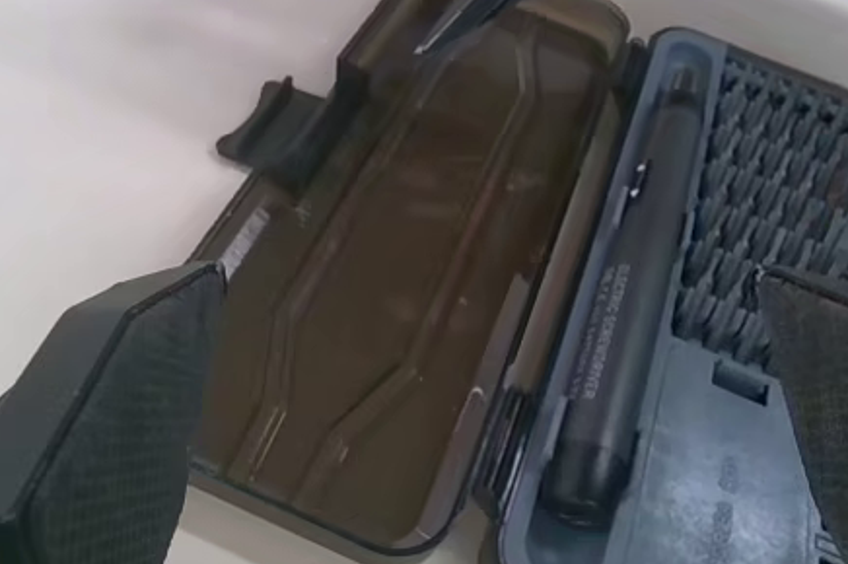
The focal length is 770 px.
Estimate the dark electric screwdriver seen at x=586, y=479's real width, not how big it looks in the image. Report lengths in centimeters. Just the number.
1.6
